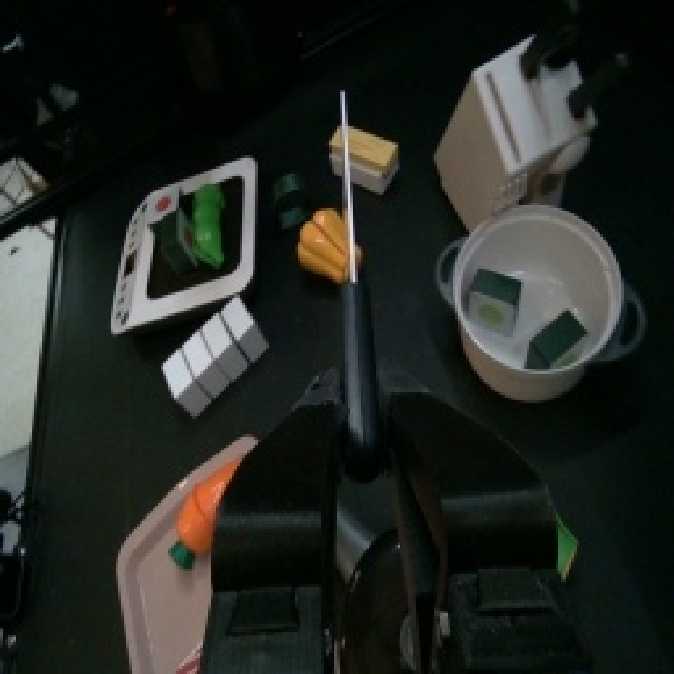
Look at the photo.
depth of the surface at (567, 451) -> 30.6cm
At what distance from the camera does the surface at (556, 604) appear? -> 6.9cm
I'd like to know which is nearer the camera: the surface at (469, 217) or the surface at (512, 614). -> The surface at (512, 614)
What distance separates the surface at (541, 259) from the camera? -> 34.8cm
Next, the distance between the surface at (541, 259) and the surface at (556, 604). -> 32.2cm
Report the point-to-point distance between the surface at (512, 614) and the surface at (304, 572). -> 3.5cm
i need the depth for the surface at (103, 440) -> 43.4cm
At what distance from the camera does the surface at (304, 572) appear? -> 7.2cm
